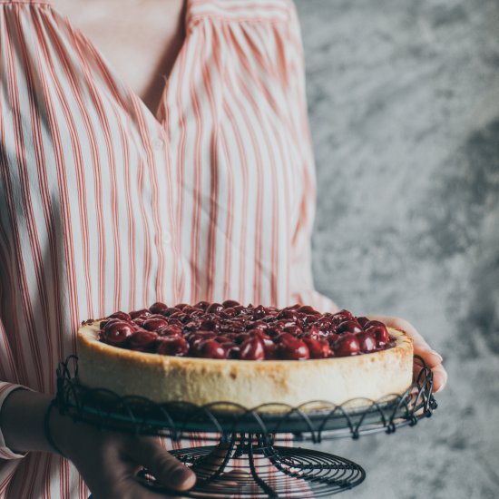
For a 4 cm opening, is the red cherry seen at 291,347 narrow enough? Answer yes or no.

Yes.

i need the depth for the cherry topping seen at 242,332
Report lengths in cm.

71.6 cm.

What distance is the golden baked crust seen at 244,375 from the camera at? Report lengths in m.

0.655 m.

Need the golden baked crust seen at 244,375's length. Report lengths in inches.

8.9 in.

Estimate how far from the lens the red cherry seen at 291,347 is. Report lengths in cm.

67.5 cm.

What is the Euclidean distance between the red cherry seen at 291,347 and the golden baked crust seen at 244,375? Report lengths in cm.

4.1 cm.

